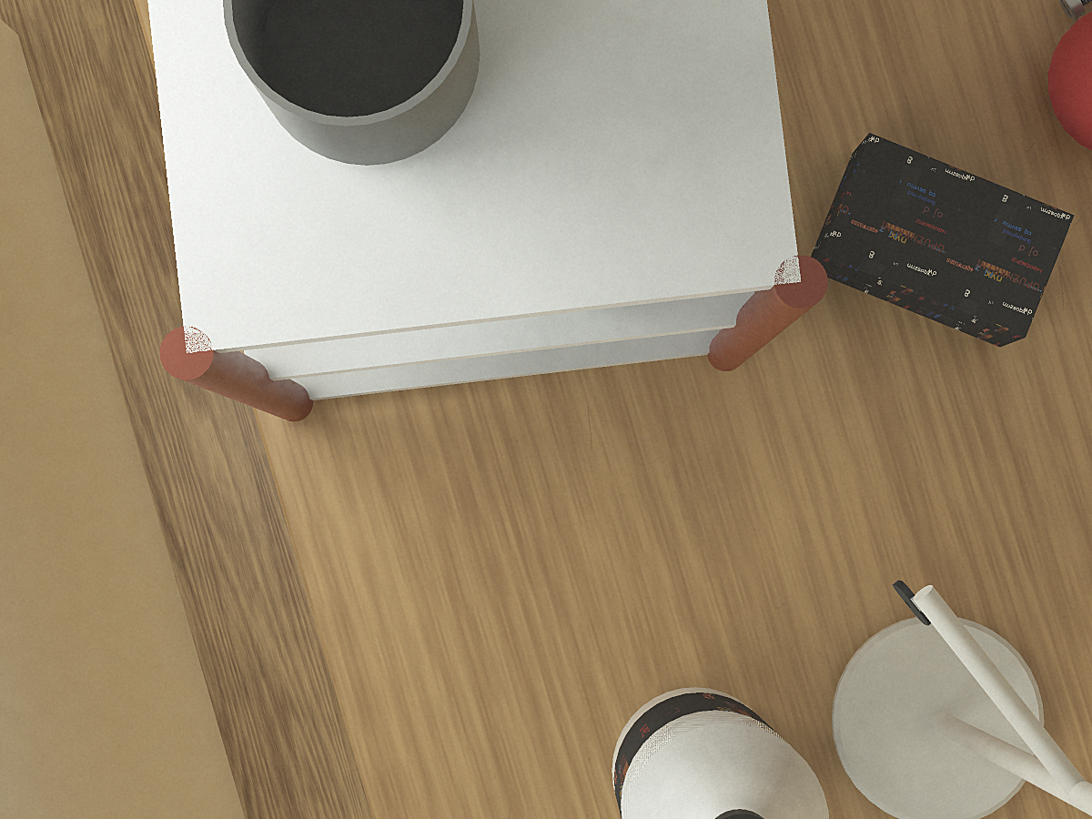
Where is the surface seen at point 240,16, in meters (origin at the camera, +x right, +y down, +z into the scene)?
(-0.106, -0.137, 0.841)

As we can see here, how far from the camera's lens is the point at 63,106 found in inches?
85.98

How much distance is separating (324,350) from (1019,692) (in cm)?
42.8

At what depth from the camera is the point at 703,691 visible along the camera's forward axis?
125.2cm

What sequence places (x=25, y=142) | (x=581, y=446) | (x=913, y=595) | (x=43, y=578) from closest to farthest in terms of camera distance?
(x=913, y=595)
(x=581, y=446)
(x=43, y=578)
(x=25, y=142)

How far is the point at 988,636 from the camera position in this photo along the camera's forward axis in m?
1.265

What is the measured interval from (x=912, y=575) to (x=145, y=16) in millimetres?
507

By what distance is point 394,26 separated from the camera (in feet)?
2.967

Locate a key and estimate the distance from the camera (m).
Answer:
[909, 601], 0.967 m

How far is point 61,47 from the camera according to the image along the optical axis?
2186mm

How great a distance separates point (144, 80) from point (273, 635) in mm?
514

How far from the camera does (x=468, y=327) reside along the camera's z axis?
1.086 meters

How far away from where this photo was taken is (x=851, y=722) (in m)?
1.263

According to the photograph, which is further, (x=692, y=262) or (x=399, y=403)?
(x=399, y=403)

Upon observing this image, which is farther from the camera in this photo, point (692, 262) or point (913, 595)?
point (913, 595)

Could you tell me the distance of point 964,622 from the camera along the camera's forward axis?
1.267m

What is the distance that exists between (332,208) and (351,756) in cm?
131.3

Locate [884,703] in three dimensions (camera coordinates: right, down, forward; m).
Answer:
(0.177, 0.154, 1.264)
